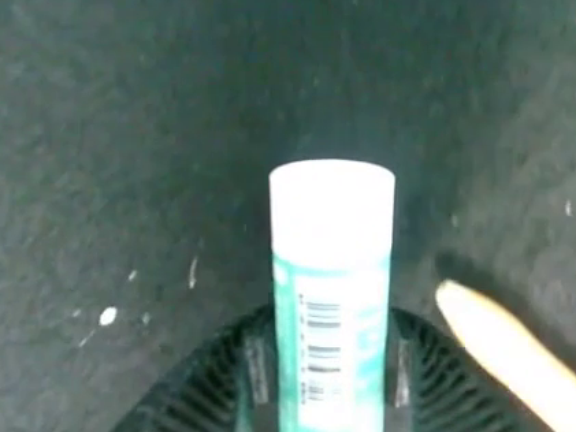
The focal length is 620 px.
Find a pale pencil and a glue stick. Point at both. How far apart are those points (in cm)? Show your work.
Pale pencil: at (563, 402), depth ≈ 13.8 cm
Glue stick: at (330, 280), depth ≈ 11.4 cm
Gap across the image ≈ 5.8 cm
Depth gap = 13.8 − 11.4 = 2.4 cm
Straight-line distance = √(gap across the image² + depth gap²) = √(5.8² + 2.4²) = 6.3 cm
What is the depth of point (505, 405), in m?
0.103
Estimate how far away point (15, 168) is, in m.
0.126
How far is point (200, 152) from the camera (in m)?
0.126
